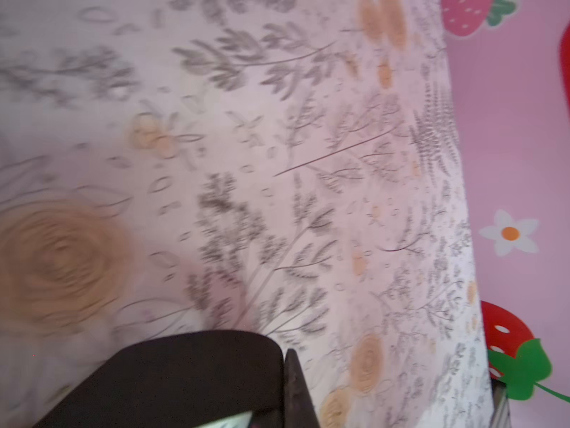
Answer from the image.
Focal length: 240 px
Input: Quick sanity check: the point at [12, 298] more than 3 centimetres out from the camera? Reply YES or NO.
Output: YES
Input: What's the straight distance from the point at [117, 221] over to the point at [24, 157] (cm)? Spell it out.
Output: three centimetres
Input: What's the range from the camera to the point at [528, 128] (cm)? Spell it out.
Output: twenty-nine centimetres
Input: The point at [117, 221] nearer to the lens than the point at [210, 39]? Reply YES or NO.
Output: YES
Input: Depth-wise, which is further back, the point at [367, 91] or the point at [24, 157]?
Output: the point at [367, 91]
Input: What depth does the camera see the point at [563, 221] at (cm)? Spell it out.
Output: twenty-nine centimetres
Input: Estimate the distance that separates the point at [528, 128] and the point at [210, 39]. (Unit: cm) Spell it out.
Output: thirty-eight centimetres
